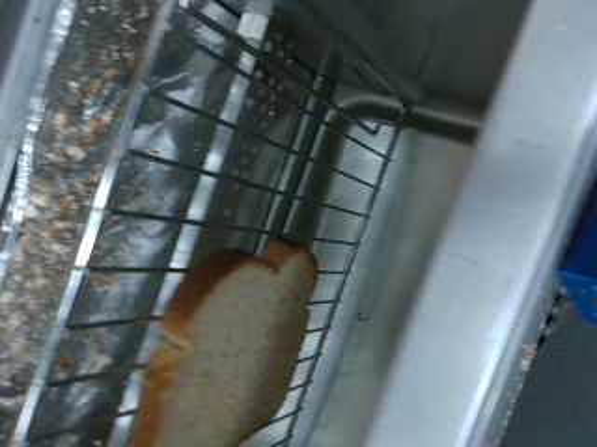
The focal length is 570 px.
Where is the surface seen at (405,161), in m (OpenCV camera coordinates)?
(0.061, -0.037, 0.352)

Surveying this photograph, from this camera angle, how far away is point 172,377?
0.199 metres

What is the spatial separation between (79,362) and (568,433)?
1.122ft

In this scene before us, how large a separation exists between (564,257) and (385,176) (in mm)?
189

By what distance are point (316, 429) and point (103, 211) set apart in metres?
0.258

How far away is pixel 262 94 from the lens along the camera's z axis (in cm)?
27.3

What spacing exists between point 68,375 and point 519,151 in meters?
0.226

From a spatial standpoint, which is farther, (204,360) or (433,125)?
(433,125)

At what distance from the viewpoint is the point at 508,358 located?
0.142m

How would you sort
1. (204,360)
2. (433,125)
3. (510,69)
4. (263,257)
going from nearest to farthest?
(510,69) → (204,360) → (263,257) → (433,125)

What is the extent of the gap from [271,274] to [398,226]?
14.0cm

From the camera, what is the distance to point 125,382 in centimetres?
29.7

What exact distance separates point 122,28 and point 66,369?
15.4 centimetres

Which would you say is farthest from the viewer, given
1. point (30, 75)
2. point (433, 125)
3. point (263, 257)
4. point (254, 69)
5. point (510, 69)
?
point (433, 125)

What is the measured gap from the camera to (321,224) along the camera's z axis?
1.231 feet

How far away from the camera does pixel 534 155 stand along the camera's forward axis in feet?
0.436

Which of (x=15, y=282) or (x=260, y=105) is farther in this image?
(x=260, y=105)

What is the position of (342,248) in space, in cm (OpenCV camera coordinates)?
(2.2, 1.8, 36.3)

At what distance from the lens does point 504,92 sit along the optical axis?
134 millimetres

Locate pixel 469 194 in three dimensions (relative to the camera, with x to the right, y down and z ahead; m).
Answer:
(0.038, -0.006, 0.135)

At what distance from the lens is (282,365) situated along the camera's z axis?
27.4 centimetres

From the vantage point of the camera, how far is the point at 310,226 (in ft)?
1.231
